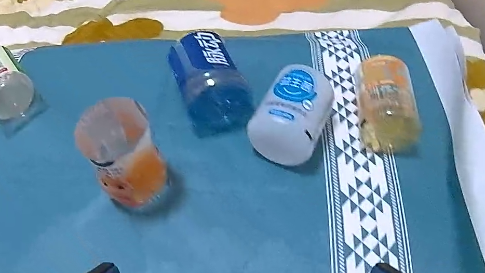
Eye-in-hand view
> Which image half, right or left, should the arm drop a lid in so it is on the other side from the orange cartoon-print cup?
Right
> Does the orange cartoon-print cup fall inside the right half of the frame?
No
